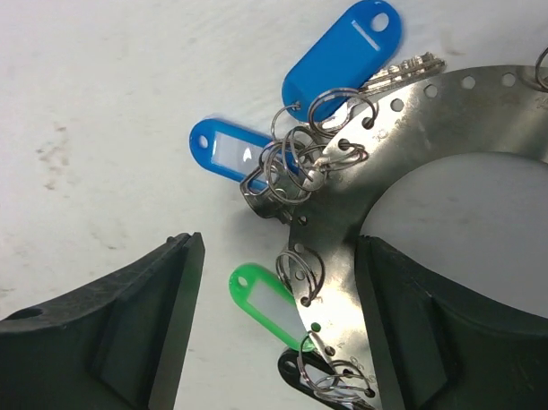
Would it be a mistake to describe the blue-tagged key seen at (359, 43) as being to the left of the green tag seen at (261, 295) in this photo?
yes
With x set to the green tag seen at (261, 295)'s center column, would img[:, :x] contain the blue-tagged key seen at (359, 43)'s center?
no
